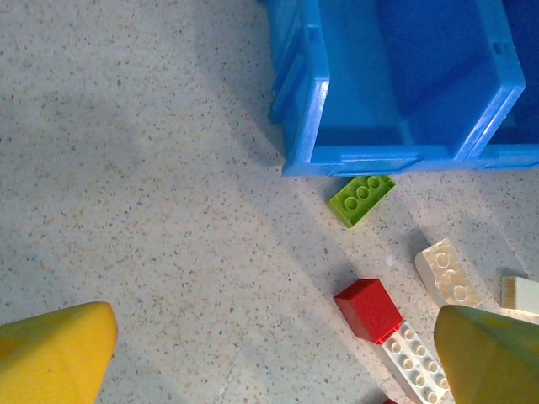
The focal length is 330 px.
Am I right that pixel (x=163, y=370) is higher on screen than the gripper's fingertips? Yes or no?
No.
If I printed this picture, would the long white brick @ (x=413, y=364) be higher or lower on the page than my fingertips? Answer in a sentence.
In the picture, the long white brick @ (x=413, y=364) appears lower than the fingertips.
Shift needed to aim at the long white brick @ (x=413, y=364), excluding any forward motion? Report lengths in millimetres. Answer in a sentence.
The lateral and vertical move bringing the gripper in line with the long white brick @ (x=413, y=364) is 113 millimetres to the right and 164 millimetres down.
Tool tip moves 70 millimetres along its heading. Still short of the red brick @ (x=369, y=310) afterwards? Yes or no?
Yes.
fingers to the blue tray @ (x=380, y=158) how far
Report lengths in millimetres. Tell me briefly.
Distance from the fingertips to the blue tray @ (x=380, y=158): 205 millimetres.
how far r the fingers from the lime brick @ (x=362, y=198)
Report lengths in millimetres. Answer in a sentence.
The lime brick @ (x=362, y=198) is located 226 millimetres from the end effector's fingertips.
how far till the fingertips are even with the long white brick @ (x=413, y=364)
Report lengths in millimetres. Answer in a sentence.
The approach-axis offset between the TCP and the long white brick @ (x=413, y=364) is 109 millimetres.
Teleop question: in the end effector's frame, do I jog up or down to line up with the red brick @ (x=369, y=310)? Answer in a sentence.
For pointing at the red brick @ (x=369, y=310), the required vertical shift in the gripper's own frame is down.
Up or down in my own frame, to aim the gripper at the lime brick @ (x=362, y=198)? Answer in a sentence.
For pointing at the lime brick @ (x=362, y=198), the required vertical shift in the gripper frame is down.
